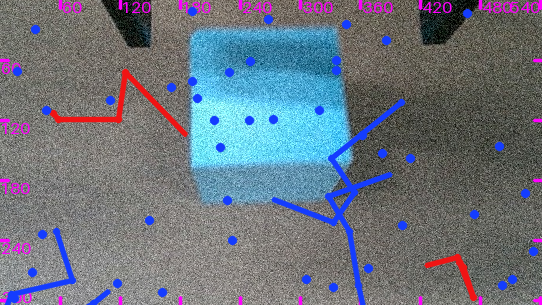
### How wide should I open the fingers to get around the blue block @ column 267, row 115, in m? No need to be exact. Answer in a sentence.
I'd put it at 0.06 metres.

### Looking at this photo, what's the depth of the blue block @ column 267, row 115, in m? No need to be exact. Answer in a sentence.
I'd estimate 0.17 metres.

